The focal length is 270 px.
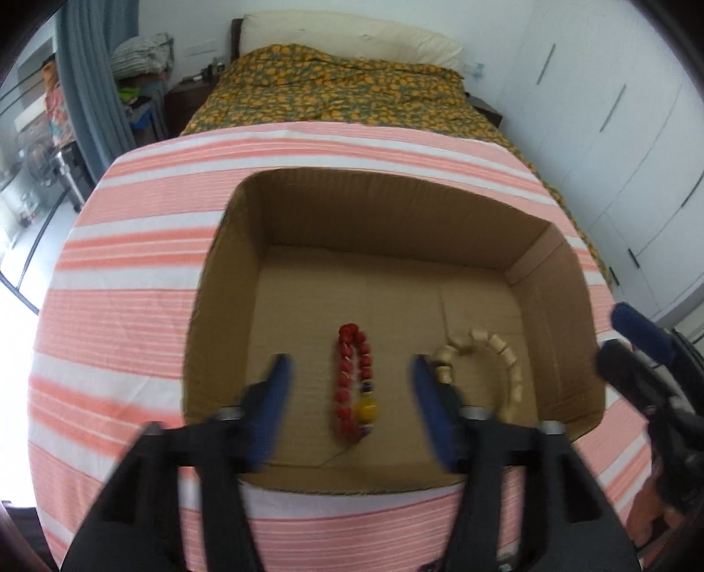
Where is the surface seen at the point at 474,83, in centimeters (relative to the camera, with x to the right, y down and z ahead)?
(115.7, -191.6, 175.0)

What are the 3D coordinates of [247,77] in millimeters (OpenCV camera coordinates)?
(-631, -1320, 1196)

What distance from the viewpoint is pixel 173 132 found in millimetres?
1531

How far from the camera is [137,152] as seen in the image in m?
0.340

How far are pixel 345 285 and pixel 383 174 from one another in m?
0.105

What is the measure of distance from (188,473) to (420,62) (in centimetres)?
238.7

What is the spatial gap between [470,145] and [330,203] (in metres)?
0.450

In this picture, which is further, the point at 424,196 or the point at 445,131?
the point at 445,131

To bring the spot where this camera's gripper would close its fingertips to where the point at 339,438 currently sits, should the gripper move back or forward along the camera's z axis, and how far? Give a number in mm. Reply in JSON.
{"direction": "forward", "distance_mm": 51}

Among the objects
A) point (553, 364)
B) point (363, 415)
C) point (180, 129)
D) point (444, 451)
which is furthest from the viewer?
point (180, 129)

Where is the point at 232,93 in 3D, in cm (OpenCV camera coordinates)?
(-67.7, -114.8, 115.3)

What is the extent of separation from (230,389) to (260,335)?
57 mm

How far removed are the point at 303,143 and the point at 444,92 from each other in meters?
1.764

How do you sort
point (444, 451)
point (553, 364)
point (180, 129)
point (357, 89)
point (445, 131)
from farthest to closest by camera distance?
point (180, 129) → point (357, 89) → point (445, 131) → point (553, 364) → point (444, 451)

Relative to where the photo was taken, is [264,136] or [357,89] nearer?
[264,136]

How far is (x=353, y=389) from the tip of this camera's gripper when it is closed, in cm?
8.1

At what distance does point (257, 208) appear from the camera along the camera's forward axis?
0.656 feet

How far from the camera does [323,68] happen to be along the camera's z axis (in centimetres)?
129.1

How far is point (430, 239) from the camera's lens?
0.246 metres

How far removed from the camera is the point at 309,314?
0.748 ft

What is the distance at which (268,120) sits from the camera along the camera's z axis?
98.7cm

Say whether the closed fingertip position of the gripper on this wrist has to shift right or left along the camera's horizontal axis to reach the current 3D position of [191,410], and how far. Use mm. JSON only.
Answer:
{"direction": "left", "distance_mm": 80}

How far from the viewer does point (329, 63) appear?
130.5 centimetres

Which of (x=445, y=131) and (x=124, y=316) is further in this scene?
(x=445, y=131)

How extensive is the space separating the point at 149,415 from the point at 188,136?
0.455m

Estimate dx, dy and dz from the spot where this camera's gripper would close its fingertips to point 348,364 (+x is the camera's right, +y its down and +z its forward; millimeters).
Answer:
(0, 22, 75)

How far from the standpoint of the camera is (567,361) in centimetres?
18.7
